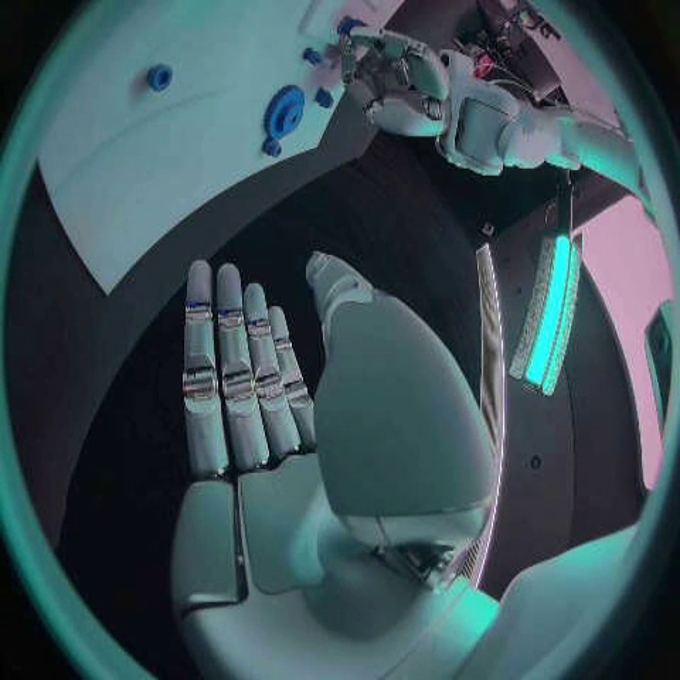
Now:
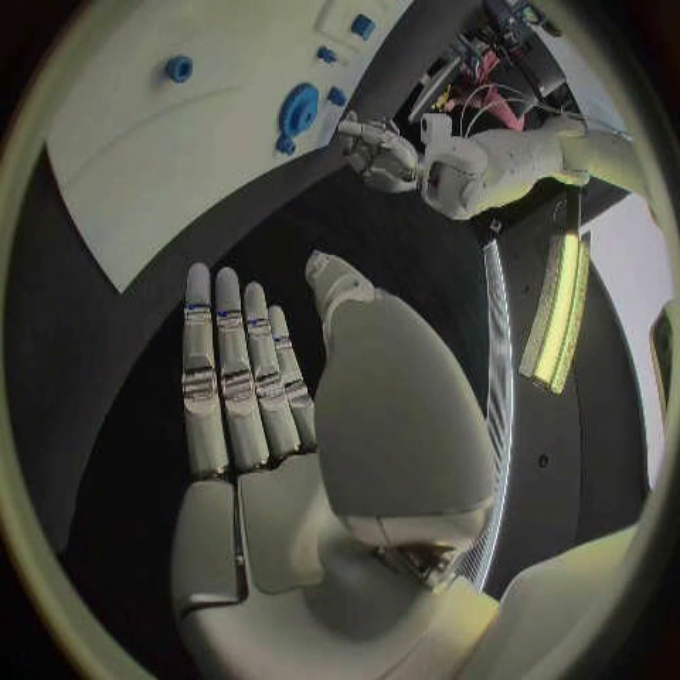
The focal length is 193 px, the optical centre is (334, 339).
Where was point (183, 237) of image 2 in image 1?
[171, 237]
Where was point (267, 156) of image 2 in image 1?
[253, 158]
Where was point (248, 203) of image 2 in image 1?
[236, 204]
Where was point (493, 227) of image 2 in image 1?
[486, 231]
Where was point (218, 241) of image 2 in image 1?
[207, 242]
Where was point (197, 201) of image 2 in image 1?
[184, 202]
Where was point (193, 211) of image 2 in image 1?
[180, 212]
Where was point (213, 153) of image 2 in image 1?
[199, 155]
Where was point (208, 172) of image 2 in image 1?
[195, 173]
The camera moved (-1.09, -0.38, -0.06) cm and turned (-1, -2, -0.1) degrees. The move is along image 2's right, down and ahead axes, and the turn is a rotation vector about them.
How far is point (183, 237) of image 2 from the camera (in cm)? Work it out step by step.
Same point in image 1: (171, 237)
Lens distortion: too large to triangulate
Estimated depth ≈ 17.3 cm
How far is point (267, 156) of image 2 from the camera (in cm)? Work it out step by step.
Same point in image 1: (253, 158)
Lens distortion: too large to triangulate
Estimated depth ≈ 20.1 cm
